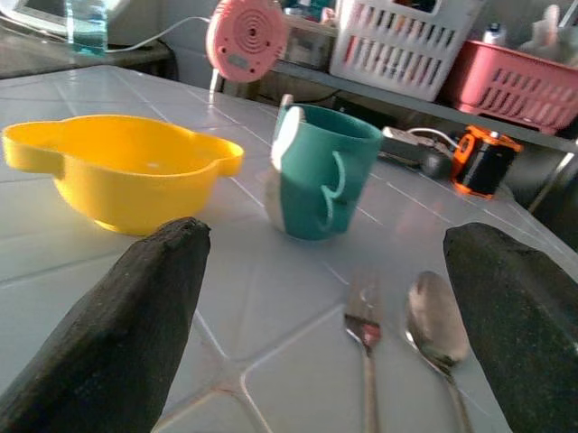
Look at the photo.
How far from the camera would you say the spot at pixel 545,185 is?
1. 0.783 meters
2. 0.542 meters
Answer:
1. 0.783 meters
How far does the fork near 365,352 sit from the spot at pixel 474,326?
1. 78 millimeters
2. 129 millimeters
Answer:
2. 129 millimeters
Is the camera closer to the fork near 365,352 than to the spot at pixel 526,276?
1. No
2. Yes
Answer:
1. No
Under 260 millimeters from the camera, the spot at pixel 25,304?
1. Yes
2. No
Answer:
1. Yes
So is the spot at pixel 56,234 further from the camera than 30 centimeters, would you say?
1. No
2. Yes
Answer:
1. No
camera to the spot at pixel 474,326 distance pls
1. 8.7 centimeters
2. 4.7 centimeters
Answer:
1. 8.7 centimeters
